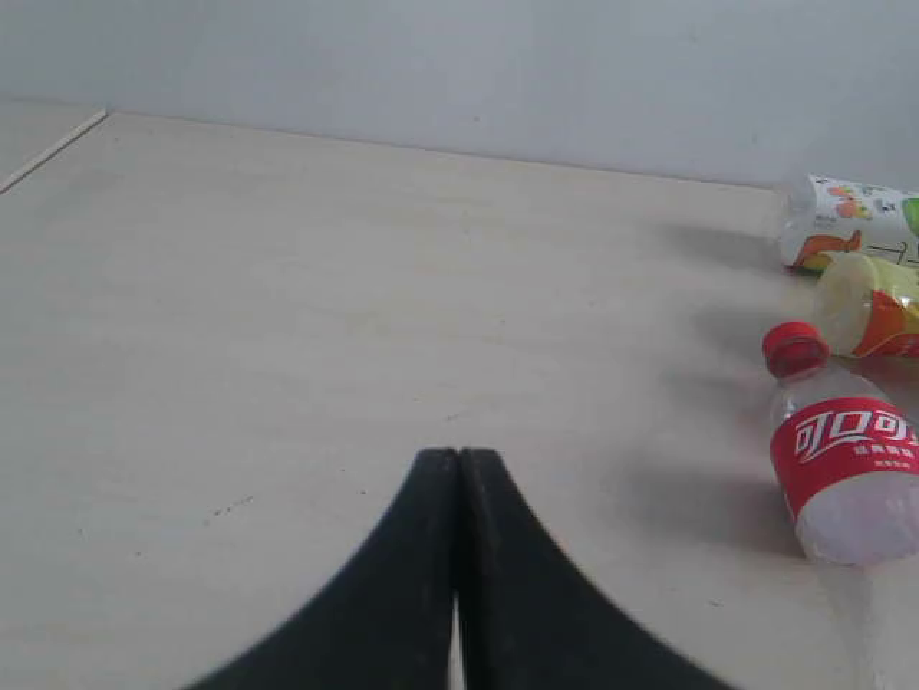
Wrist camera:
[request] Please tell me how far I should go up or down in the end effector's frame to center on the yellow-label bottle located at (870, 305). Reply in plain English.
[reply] The up/down move of the end effector in its own frame that lines it up with the yellow-label bottle located at (870, 305) is 7.0 cm down.
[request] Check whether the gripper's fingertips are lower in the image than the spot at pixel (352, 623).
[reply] No.
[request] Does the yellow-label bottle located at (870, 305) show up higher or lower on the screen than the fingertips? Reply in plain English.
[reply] In the frame, the yellow-label bottle located at (870, 305) appears higher than the fingertips.
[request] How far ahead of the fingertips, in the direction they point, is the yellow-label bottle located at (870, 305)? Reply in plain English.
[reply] Along the gripper's pointing direction, the yellow-label bottle located at (870, 305) lies ahead of the fingertips by 29.1 cm.
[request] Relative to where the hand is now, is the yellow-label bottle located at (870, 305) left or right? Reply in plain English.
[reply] Horizontally, the yellow-label bottle located at (870, 305) is offset from the gripper to the right.
